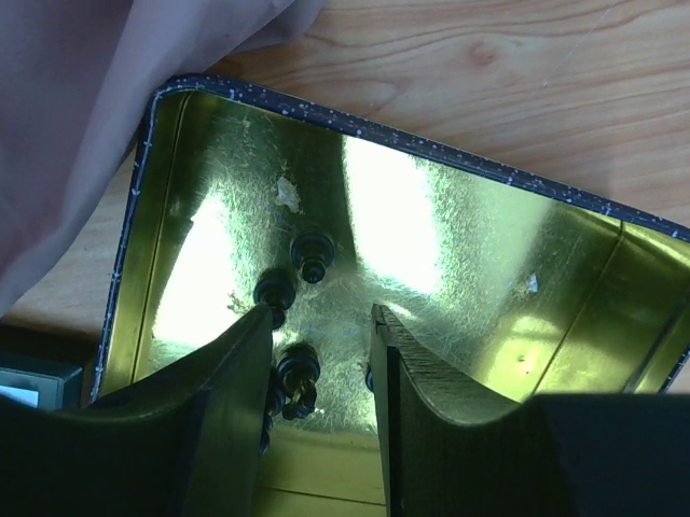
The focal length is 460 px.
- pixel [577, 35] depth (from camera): 15 centimetres
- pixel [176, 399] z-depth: 7 centimetres
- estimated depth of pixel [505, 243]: 18 centimetres
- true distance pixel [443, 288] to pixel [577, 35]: 10 centimetres
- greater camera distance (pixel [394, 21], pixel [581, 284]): Pixel [581, 284]
